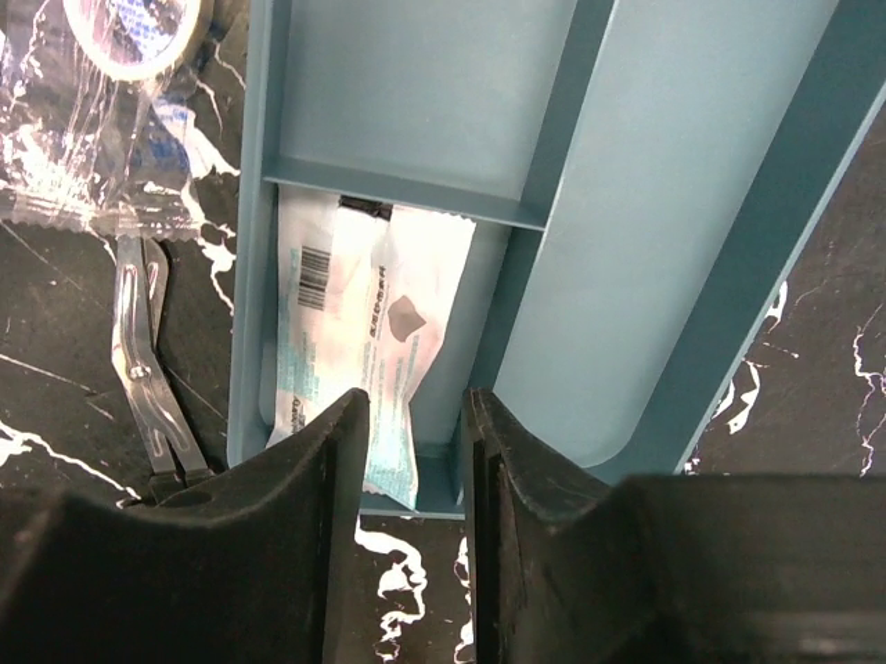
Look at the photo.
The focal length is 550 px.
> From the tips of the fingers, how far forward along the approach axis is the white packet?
2.8cm.
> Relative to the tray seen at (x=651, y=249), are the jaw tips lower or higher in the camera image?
Lower.
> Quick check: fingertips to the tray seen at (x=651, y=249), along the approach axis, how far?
5.4cm.
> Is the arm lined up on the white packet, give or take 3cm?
Yes.
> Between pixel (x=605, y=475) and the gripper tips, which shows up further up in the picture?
The gripper tips.
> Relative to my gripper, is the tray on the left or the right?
Right.
